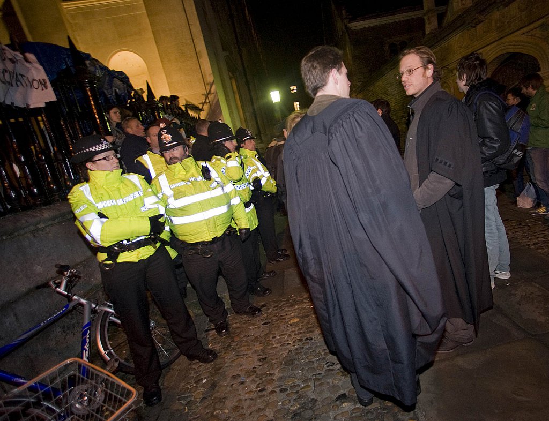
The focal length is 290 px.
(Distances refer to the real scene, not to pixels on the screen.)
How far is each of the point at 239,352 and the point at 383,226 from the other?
7.43ft

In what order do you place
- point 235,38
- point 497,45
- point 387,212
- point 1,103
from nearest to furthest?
point 387,212
point 1,103
point 497,45
point 235,38

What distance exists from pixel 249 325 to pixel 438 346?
2.00 m

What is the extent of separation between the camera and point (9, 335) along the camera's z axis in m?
2.68

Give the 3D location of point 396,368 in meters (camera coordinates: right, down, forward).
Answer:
(0.71, 0.91, 1.68)

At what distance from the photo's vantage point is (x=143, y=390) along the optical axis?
279 cm

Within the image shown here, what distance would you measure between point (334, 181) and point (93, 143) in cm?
202

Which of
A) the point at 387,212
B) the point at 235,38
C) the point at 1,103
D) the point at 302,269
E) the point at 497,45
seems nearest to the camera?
the point at 387,212

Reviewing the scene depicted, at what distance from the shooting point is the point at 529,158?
480 centimetres

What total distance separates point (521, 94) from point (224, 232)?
5660 millimetres

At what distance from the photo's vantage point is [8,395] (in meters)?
1.53

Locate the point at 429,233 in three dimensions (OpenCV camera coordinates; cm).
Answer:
(116, 17, 217)

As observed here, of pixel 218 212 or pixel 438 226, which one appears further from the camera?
pixel 218 212

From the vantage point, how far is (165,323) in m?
4.00

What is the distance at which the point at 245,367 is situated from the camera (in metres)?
2.79

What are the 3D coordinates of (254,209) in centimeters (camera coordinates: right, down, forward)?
(-31, -2, 454)

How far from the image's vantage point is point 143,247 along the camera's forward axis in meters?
2.56

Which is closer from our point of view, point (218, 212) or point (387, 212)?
point (387, 212)

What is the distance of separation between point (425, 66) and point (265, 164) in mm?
3812

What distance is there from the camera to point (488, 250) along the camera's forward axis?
2902 millimetres

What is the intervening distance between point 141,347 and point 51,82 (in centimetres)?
425

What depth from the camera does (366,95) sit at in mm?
18891

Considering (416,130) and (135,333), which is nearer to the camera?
(416,130)
